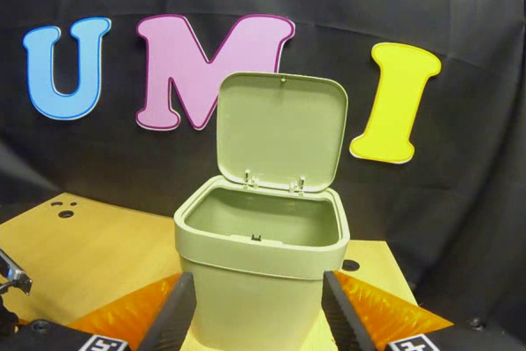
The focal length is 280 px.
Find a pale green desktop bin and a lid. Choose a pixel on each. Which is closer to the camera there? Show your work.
Pale green desktop bin: at (261, 219), depth ≈ 48.6 cm
Lid: at (280, 110), depth ≈ 41.1 cm
Compare the depths: 41.1 < 48.6
Answer: lid
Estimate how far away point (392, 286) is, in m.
0.522
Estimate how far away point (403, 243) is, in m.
0.695
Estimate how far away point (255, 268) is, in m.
0.268
